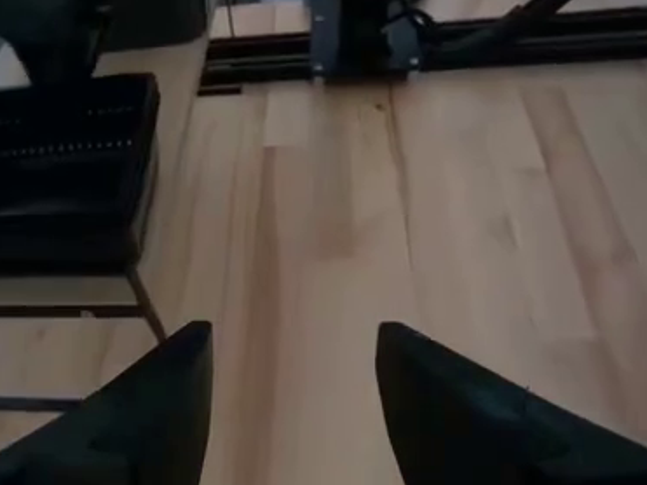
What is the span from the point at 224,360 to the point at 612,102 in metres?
0.489

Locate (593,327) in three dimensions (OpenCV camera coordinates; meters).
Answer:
(0.208, 0.066, 0.466)

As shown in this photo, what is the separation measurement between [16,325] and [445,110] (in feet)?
1.603

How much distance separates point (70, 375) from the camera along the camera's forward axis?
17.50 inches

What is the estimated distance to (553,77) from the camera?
0.666 m

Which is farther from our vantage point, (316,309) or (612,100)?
(612,100)

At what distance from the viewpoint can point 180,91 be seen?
43.4 cm

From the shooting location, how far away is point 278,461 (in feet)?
1.310

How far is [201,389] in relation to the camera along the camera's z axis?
3.36 inches

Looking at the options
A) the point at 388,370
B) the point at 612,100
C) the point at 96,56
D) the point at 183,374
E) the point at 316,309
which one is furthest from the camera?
the point at 612,100

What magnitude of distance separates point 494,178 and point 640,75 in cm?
23.4

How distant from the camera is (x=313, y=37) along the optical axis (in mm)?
697

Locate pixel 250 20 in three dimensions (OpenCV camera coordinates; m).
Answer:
(-0.099, -0.297, 0.754)

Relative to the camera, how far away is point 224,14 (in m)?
0.761

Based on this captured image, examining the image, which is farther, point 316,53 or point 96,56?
point 316,53

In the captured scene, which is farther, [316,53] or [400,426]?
[316,53]

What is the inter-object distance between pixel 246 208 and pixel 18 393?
26.5 centimetres

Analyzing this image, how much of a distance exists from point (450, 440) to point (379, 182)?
0.501 meters

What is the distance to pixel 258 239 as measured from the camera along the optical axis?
0.531m

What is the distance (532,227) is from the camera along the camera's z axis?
0.530m

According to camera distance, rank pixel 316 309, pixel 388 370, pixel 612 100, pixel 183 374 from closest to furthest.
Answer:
1. pixel 183 374
2. pixel 388 370
3. pixel 316 309
4. pixel 612 100

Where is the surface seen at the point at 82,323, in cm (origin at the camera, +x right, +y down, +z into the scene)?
(-21.3, 7.2, 47.7)

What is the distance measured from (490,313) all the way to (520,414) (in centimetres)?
41.9
